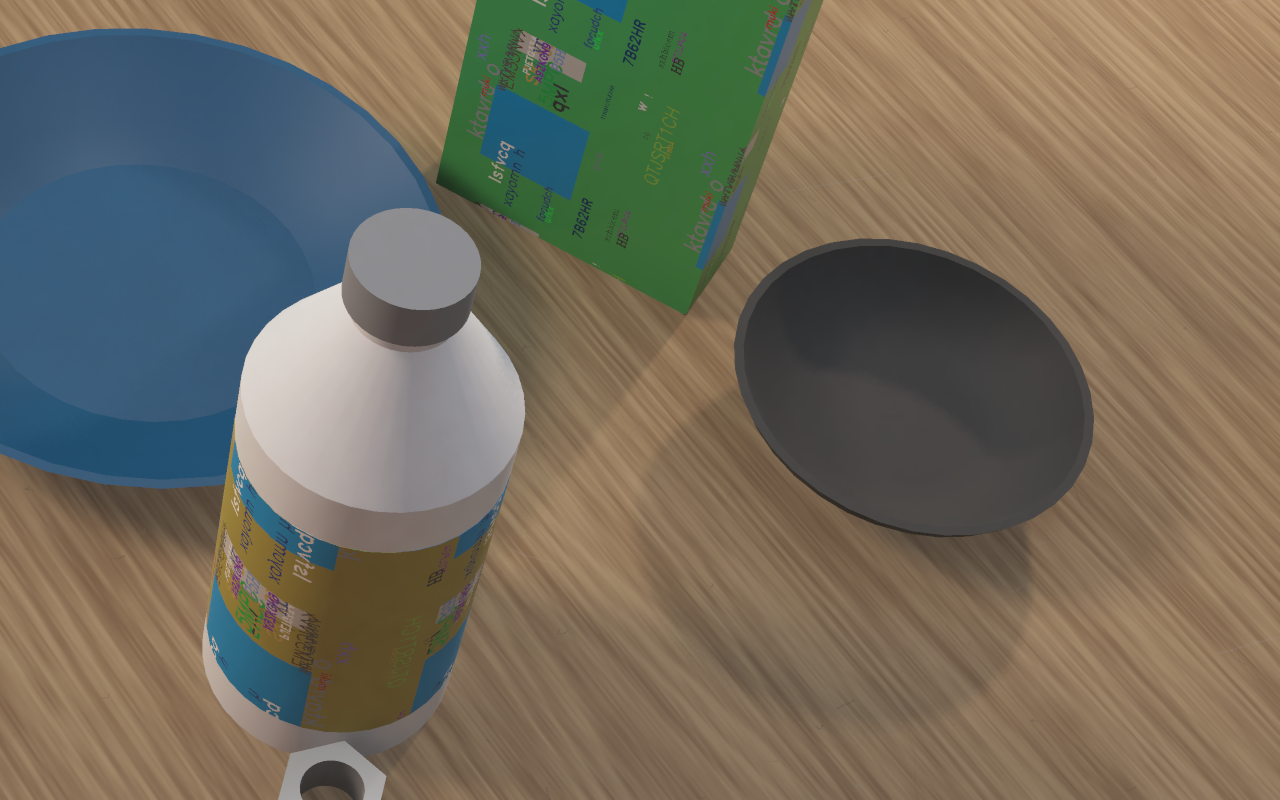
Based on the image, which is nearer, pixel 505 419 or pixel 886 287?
pixel 505 419

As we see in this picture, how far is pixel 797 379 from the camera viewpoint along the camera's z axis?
2.564 feet

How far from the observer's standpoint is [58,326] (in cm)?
73.4

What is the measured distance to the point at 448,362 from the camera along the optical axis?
0.576 m

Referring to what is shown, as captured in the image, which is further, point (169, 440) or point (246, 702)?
point (169, 440)

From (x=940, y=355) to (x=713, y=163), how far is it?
0.109 metres

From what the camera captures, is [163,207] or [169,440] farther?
[163,207]

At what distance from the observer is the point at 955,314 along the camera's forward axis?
803 mm

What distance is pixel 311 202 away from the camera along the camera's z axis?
0.778 metres

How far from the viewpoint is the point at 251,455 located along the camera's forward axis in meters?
0.592

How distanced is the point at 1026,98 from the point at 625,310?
19.1 cm

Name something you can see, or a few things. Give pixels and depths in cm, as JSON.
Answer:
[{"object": "bowl", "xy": [913, 388], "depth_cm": 79.1}]

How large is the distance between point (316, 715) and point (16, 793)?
0.079 m

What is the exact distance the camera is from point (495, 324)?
77.6 centimetres

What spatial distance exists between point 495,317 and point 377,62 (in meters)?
0.111

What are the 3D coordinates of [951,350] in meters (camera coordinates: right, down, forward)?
(0.099, -0.016, 0.801)

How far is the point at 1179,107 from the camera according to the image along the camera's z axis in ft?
2.973

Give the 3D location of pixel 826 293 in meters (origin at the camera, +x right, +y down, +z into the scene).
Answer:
(0.059, -0.034, 0.794)
